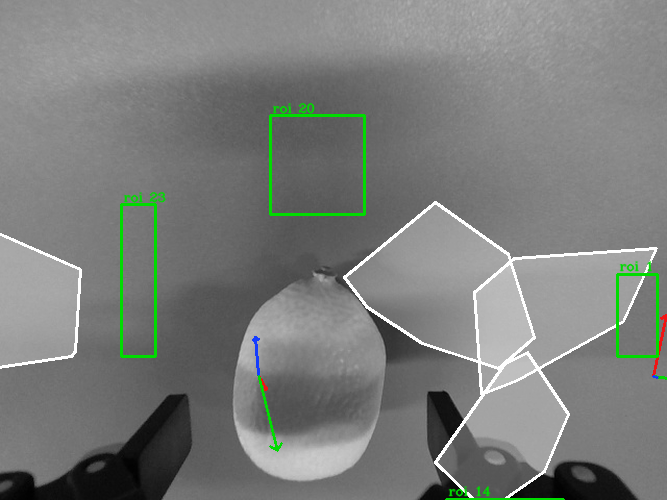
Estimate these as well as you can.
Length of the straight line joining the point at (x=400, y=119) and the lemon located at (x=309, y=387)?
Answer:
Around 10.3 cm.
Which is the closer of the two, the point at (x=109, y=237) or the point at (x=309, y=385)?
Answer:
The point at (x=309, y=385).
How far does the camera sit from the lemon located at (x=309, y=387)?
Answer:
Around 13.9 cm.
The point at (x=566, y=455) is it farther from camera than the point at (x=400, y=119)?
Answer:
Yes.
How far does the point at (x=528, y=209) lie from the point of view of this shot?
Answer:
Around 15.7 cm.
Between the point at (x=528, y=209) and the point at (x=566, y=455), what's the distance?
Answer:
Around 13.8 cm.
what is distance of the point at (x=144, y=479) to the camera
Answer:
Around 11.2 cm.
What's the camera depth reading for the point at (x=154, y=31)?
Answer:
Around 15.1 cm.
